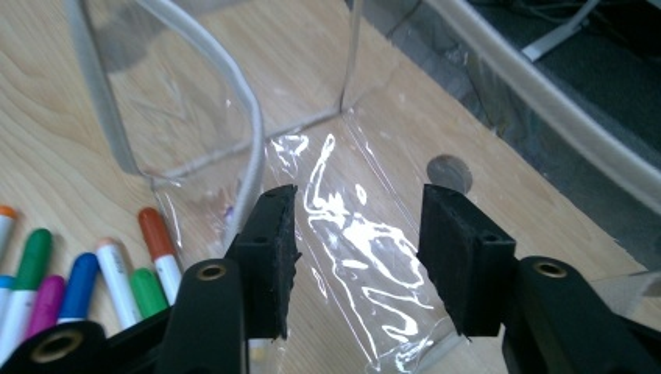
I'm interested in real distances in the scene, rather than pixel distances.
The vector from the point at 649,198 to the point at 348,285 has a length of 0.214 meters.
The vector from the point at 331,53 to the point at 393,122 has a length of 0.114 meters.
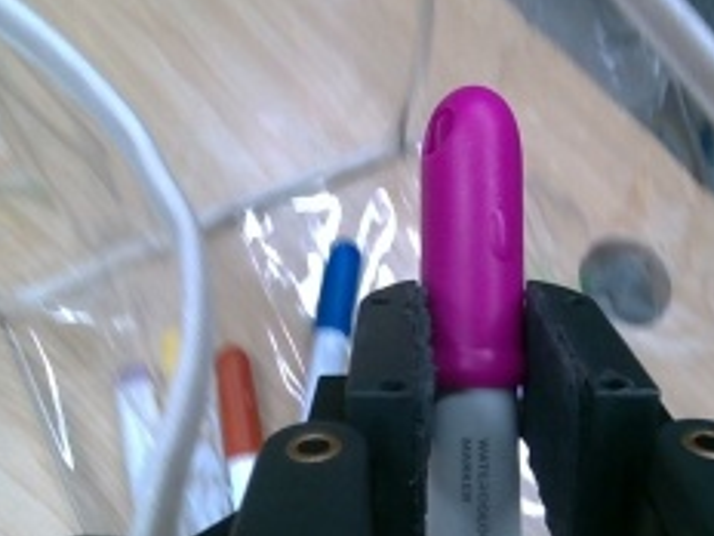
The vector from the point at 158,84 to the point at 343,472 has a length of 0.319 meters.
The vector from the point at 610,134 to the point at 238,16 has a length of 0.214 meters.
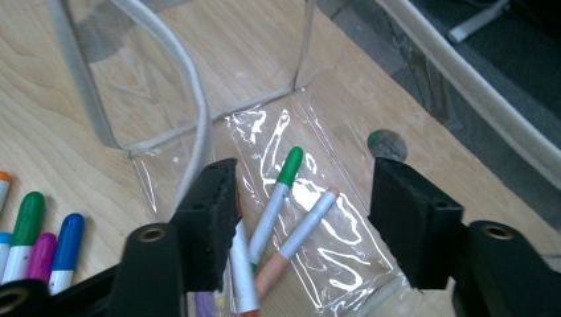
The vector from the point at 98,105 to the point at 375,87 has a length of 0.313 meters.
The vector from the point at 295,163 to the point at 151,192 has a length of 0.145 meters.
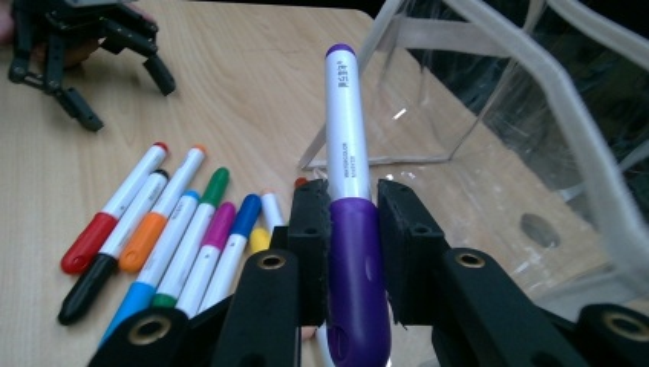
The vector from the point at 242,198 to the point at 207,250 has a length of 0.070 meters.
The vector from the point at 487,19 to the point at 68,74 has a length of 0.410 meters.
